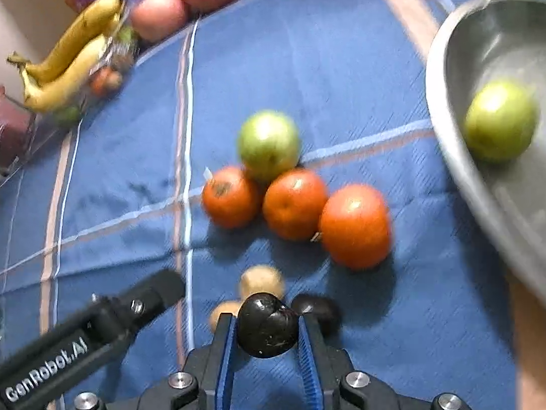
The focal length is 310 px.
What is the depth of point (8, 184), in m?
0.495
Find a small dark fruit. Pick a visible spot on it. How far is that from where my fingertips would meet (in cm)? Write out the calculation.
Where the fingertips would meet: at (266, 328), depth ≈ 12.9 cm
Small dark fruit: at (266, 329), depth ≈ 11.6 cm
Ahead = object depth - fingertip depth = 11.6 - 12.9 = -1.3 cm
Right of the fingertips ≈ 0.0 cm
Down from the fingertips ≈ -0.3 cm
Total distance = √(ahead² + right² + down²) = √((-1.3)² + 0.0² + (-0.3)²) = 1.3 cm
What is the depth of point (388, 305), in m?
0.142
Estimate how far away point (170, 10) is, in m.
0.273
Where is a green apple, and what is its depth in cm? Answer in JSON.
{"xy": [269, 143], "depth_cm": 15.5}
